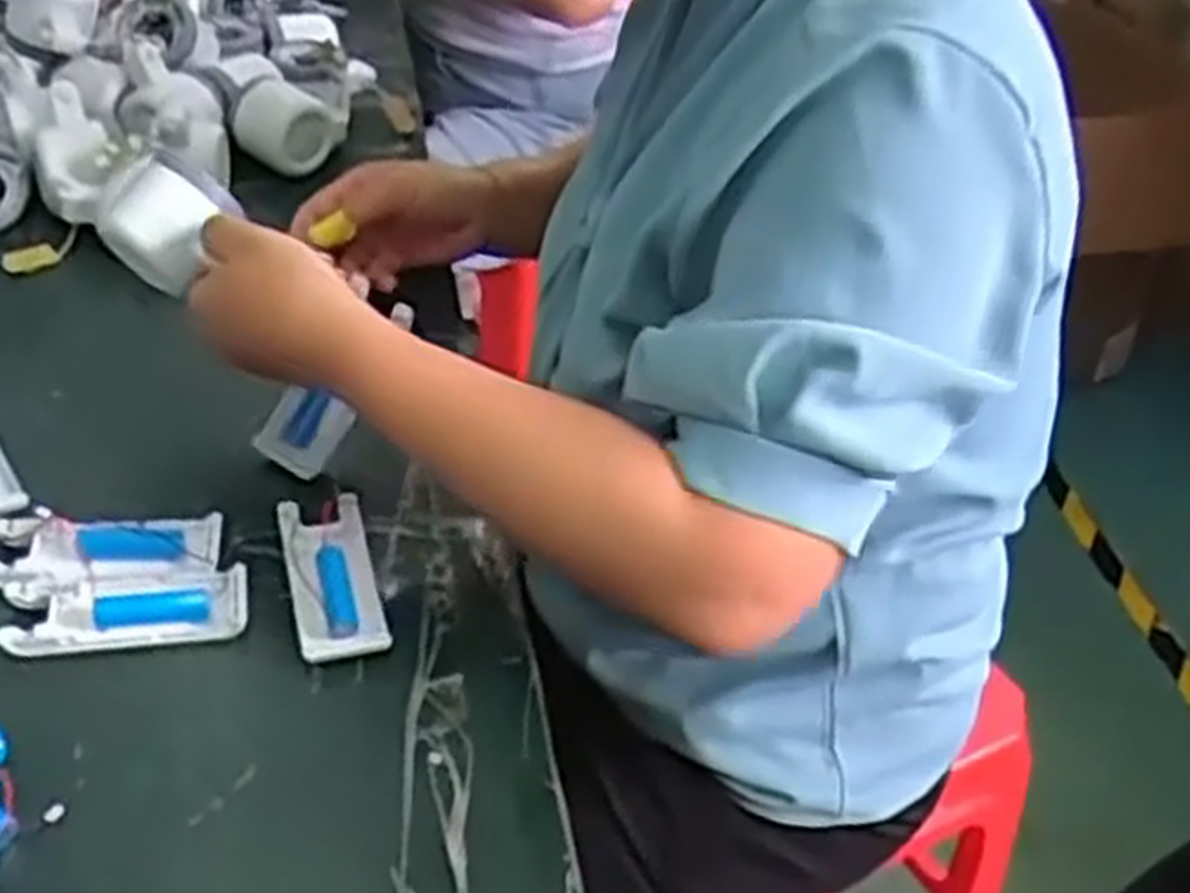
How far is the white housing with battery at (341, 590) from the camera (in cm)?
62.0
